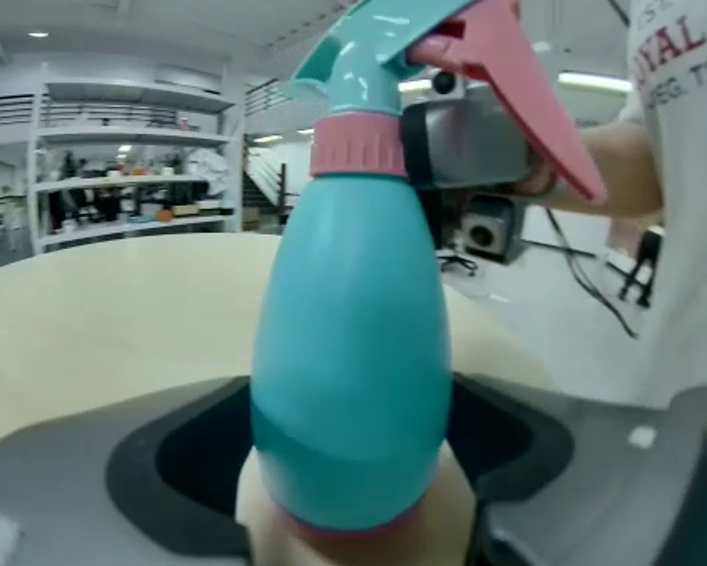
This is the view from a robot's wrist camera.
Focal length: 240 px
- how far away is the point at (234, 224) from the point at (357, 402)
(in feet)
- 10.0 ft
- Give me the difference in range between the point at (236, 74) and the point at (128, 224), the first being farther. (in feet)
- 1.9 ft
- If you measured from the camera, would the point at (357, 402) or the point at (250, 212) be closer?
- the point at (357, 402)
